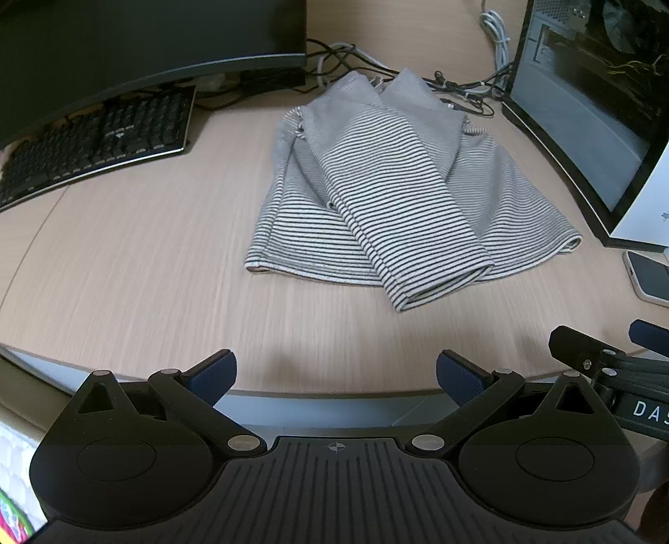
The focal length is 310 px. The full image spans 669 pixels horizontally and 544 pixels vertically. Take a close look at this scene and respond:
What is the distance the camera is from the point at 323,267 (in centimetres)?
24.0

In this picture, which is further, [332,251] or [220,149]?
[220,149]

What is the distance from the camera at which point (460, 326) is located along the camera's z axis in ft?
0.717

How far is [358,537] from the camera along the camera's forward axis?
3.5 centimetres

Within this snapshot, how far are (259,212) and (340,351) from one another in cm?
14.3

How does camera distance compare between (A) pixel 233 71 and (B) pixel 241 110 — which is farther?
(B) pixel 241 110

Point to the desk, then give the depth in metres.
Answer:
[125, 268], 0.236 metres

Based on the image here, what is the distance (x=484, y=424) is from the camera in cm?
6.5

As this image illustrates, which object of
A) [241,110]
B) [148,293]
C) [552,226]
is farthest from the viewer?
[241,110]

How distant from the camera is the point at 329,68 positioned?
456 millimetres

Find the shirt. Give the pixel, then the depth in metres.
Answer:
[393, 196], 0.250 metres

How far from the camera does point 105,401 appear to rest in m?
0.071

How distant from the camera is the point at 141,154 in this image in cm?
31.6

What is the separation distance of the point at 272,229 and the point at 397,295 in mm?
116

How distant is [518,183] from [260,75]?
0.435 meters

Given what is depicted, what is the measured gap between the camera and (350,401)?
0.611 feet

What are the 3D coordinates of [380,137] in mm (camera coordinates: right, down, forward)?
(41, -125, 275)

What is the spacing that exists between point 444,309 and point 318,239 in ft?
0.374

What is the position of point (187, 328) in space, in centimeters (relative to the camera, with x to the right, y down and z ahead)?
(-10.9, 4.2, 20.8)
